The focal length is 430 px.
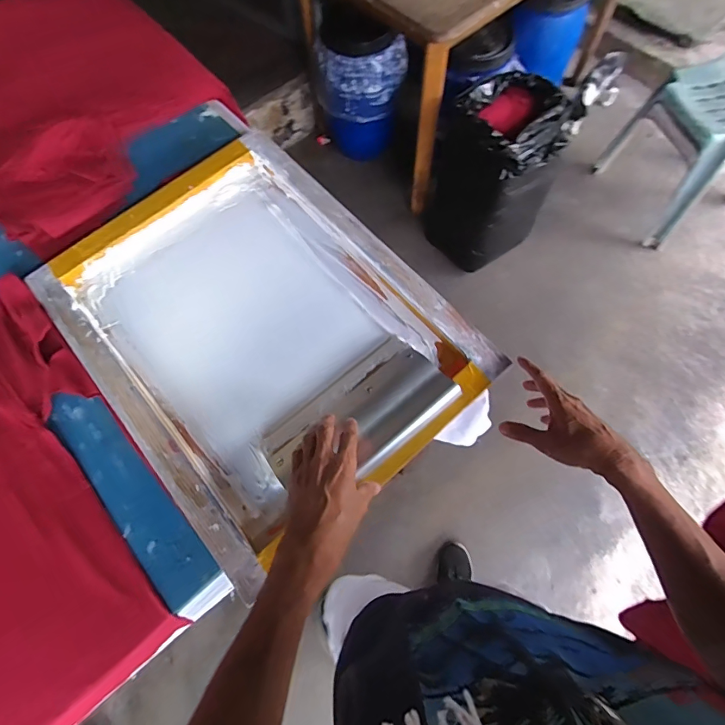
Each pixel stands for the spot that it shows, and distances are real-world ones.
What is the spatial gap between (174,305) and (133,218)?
0.174 m

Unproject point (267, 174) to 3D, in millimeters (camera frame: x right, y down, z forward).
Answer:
(-169, -334, 765)

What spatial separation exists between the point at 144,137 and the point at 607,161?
181.6 centimetres

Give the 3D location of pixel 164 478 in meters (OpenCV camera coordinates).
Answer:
(-0.260, 0.152, 0.565)

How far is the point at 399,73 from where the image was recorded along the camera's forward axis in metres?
1.602

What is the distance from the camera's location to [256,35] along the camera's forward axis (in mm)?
2124

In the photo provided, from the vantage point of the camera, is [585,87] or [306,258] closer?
[306,258]

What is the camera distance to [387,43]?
1.507 meters

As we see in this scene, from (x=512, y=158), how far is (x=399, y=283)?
849 millimetres

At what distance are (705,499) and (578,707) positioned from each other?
1.568 meters

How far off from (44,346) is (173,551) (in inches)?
14.26

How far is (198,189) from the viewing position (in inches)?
29.16

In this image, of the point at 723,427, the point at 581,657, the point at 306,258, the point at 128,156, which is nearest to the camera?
the point at 581,657

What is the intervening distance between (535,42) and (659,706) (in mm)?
1920

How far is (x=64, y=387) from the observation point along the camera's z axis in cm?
62.9

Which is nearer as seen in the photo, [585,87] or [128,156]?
[128,156]

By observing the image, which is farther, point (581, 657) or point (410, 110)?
point (410, 110)

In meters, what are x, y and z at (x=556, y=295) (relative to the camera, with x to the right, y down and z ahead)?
(0.784, -0.269, 1.735)

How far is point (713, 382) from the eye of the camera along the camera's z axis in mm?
1596

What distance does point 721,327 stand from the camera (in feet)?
5.473

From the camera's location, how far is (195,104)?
33.68 inches

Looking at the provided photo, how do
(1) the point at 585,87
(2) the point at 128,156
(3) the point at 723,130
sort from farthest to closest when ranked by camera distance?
(1) the point at 585,87 → (3) the point at 723,130 → (2) the point at 128,156

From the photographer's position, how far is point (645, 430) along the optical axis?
1.512 m
